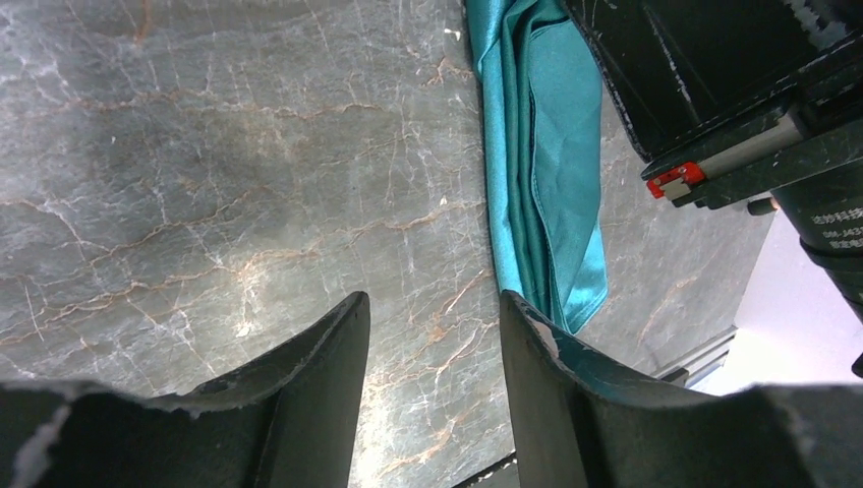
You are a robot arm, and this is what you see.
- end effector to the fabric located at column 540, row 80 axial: 12 centimetres
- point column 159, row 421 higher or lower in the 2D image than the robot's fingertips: Lower
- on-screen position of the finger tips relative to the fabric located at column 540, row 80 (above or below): Below
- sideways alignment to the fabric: Right: 5 centimetres
